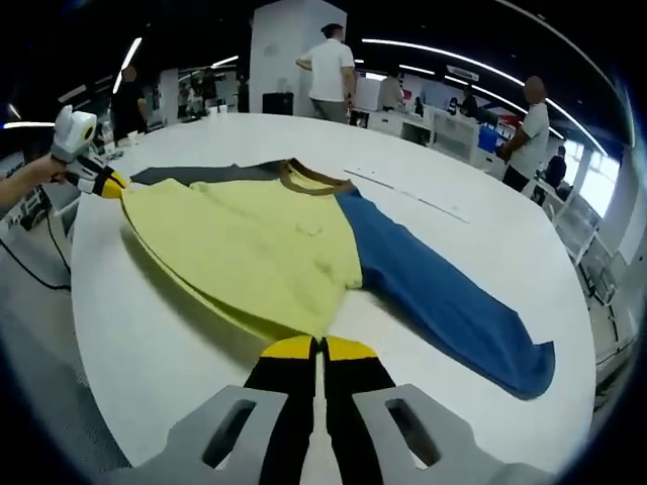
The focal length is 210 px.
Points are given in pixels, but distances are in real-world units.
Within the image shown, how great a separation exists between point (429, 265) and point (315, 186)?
23.1cm

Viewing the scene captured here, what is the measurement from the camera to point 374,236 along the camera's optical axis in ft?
0.895

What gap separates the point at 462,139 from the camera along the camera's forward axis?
1.244 meters

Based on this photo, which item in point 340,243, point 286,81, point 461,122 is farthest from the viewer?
point 286,81

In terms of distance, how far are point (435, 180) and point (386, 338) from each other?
47.4cm

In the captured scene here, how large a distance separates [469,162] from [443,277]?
1.563 m

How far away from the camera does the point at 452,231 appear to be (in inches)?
12.27

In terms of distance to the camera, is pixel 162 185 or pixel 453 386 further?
pixel 162 185

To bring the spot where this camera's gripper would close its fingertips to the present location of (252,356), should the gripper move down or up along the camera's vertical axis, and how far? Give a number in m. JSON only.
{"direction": "down", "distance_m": 0.037}

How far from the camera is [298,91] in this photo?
2308 millimetres

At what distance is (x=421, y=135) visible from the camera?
6.069 ft

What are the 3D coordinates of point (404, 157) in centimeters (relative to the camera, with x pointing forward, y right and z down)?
(60.9, 27.1, -27.7)

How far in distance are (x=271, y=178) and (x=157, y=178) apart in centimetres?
31.1

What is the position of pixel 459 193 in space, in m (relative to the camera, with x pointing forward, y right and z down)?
(0.448, 0.352, -0.127)

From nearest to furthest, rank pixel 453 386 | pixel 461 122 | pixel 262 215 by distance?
pixel 453 386, pixel 262 215, pixel 461 122

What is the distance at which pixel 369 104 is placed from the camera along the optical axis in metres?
1.974

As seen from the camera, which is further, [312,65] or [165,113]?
[165,113]

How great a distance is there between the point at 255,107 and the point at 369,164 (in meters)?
3.103

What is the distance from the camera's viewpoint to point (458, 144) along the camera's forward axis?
51.48 inches

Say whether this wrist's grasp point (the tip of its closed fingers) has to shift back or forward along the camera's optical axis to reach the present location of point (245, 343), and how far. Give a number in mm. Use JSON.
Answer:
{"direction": "forward", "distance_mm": 31}

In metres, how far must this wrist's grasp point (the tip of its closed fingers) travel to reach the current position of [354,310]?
0.070

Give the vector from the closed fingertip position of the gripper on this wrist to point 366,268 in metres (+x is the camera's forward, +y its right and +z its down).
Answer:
(0.090, 0.037, -0.029)

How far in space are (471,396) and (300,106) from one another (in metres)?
3.095

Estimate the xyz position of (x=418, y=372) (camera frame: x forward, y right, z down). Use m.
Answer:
(0.145, 0.084, 0.111)

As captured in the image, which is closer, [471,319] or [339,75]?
[471,319]

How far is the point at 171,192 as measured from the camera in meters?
0.261

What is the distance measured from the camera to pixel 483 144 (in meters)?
1.517
